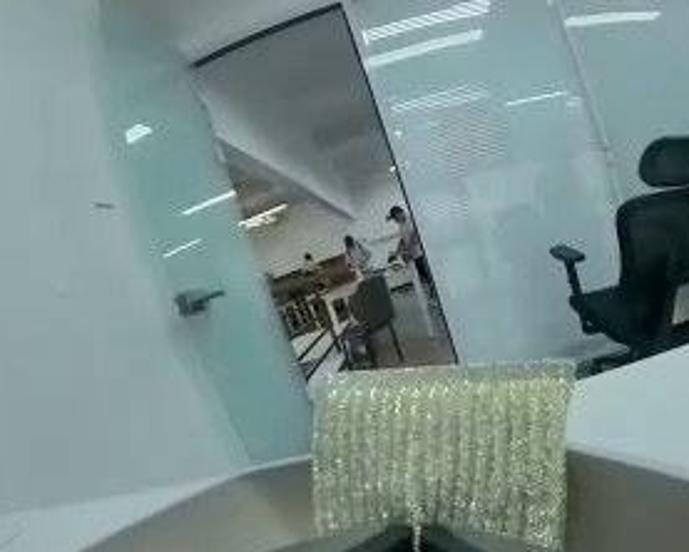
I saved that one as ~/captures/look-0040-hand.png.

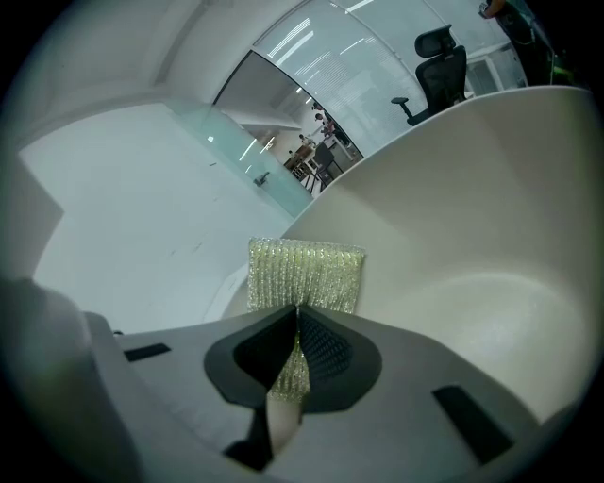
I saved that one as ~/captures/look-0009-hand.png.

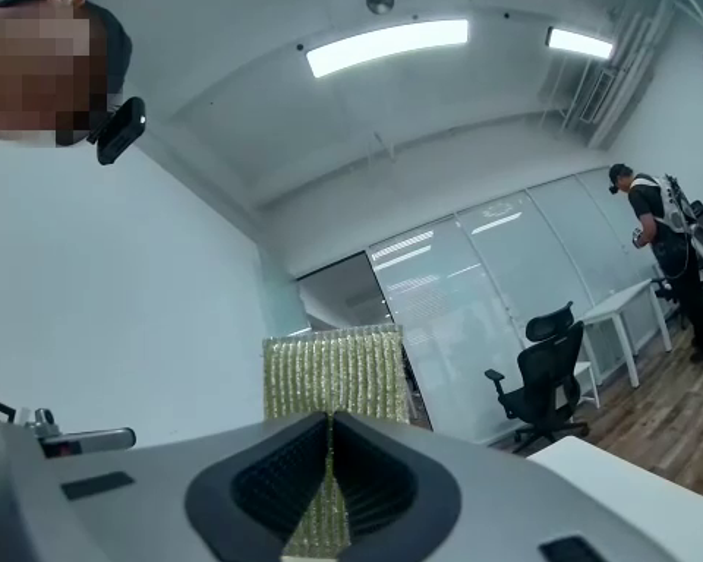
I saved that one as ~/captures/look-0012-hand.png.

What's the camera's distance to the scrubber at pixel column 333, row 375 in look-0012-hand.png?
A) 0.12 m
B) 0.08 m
A) 0.12 m
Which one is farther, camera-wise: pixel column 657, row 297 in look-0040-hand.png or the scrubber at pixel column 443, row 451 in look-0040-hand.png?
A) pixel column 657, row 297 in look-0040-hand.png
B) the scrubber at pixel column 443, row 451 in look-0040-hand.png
A) pixel column 657, row 297 in look-0040-hand.png
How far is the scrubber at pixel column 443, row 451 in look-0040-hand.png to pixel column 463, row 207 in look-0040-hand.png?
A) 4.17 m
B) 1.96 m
B) 1.96 m
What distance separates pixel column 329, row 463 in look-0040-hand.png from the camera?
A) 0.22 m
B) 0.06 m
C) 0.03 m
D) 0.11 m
D) 0.11 m
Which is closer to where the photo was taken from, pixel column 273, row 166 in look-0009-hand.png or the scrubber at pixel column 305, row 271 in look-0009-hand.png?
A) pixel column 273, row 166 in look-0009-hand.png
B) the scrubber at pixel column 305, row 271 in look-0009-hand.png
B) the scrubber at pixel column 305, row 271 in look-0009-hand.png
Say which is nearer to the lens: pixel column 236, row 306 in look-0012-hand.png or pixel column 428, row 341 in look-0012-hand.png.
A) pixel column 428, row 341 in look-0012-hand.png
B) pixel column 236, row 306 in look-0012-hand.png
B) pixel column 236, row 306 in look-0012-hand.png
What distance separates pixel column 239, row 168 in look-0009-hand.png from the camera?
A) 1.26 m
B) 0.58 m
A) 1.26 m
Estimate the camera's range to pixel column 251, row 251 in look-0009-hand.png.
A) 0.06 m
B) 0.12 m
B) 0.12 m
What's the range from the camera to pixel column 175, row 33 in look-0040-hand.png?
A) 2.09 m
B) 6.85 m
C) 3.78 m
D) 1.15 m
A) 2.09 m
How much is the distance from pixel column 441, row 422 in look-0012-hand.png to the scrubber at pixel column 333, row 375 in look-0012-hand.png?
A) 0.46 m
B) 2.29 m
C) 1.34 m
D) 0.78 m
B) 2.29 m
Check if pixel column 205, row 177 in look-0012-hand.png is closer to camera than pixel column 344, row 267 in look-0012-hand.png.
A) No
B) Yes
B) Yes
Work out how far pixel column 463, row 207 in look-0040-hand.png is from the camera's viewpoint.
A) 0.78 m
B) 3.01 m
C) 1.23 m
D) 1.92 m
D) 1.92 m
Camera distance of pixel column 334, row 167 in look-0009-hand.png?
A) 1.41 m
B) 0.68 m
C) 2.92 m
C) 2.92 m
